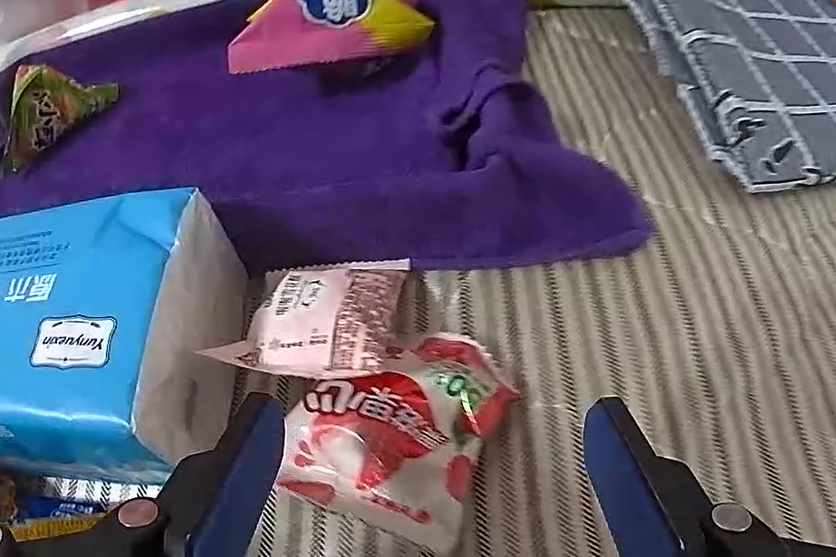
A gripper closing on the strawberry packet at (395, 443) needs an opening of about 5.1 cm.
From the lens, the strawberry packet at (395, 443) is about 14.2 cm away.
